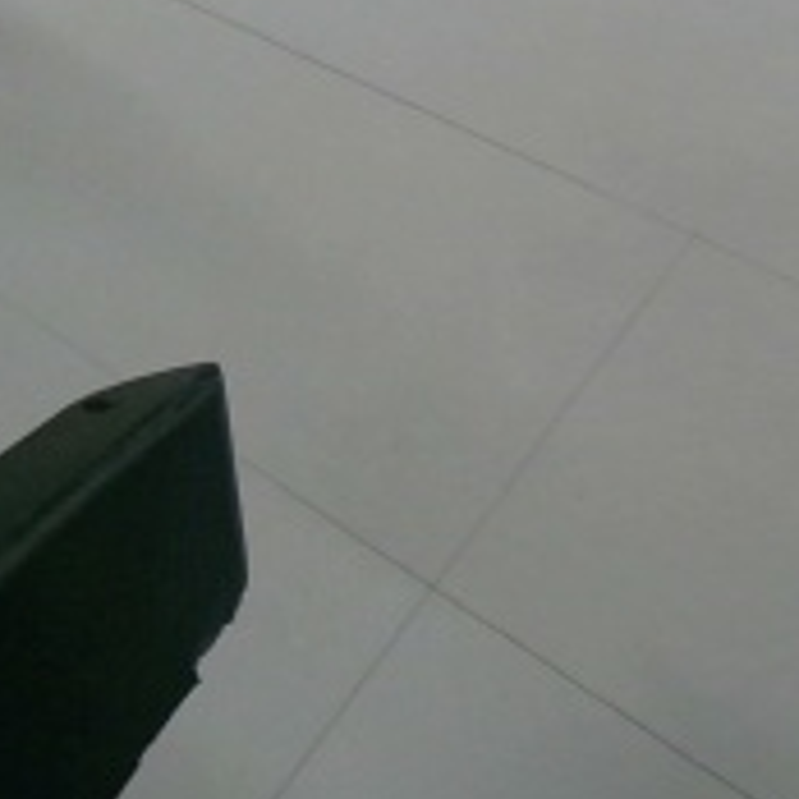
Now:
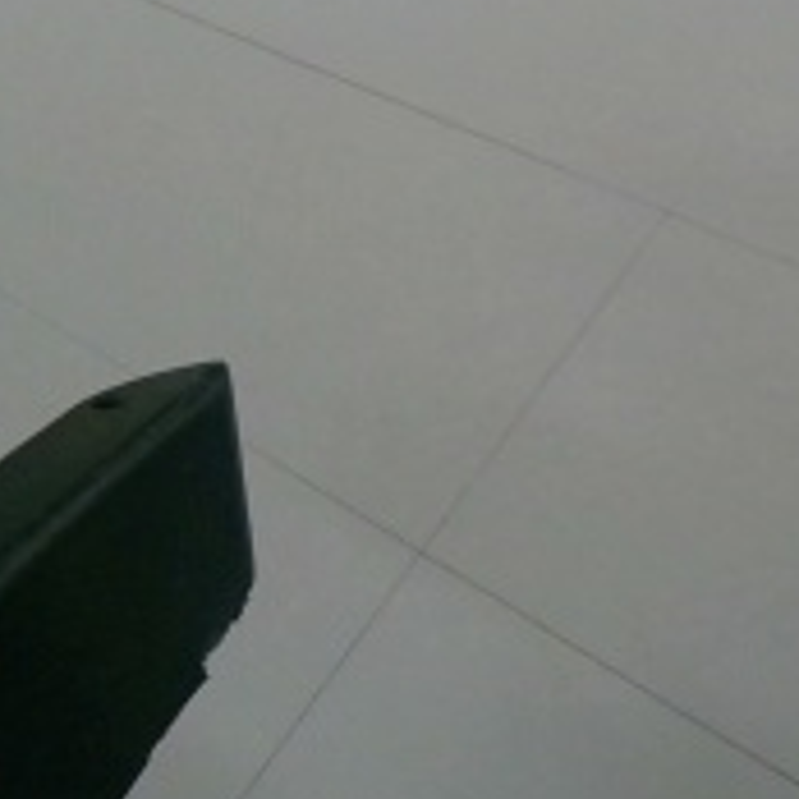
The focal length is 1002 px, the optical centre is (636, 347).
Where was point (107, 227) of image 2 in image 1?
[107, 227]
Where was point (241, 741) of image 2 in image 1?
[242, 781]
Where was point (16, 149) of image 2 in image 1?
[11, 140]
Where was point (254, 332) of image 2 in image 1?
[257, 345]
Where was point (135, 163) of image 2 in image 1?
[137, 160]
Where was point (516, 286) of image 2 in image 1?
[534, 308]
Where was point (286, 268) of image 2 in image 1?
[295, 279]
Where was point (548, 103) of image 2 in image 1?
[570, 115]
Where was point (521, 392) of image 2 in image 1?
[538, 420]
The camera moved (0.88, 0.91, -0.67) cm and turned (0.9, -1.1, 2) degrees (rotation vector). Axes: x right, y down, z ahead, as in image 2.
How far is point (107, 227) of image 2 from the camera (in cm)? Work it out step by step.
Match in image 1: (107, 227)
Lens distortion: small
With the camera's turn undone = (107, 227) rotated by (-0.9, 1.1, -2) degrees = (129, 262)
Shift in y = 262 - 227 = 35 px
Pixels from centre = 262 - 347 = -85 px
Depth = (focal length × move down - pixels from centre × move ahead) / shift = (1002 × 0.91 - (-85) × (-0.67)) / 35 = (911.82 - 56.95) / 35 = 854.87 / 35 = 24.4 cm
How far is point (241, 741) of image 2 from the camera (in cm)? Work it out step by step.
Match in image 1: (242, 781)
Lens distortion: small
With the camera's turn undone = (242, 781) rotated by (-0.9, 1.1, -2) degrees = (277, 810)
Shift in y = 810 - 741 = 69 px
Pixels from centre = 810 - 347 = 463 px
Depth = (focal length × move down - pixels from centre × move ahead) / shift = (1002 × 0.91 - 463 × (-0.67)) / 69 = (911.82 - (-310.21)) / 69 = 1222.03 / 69 = 17.7 cm
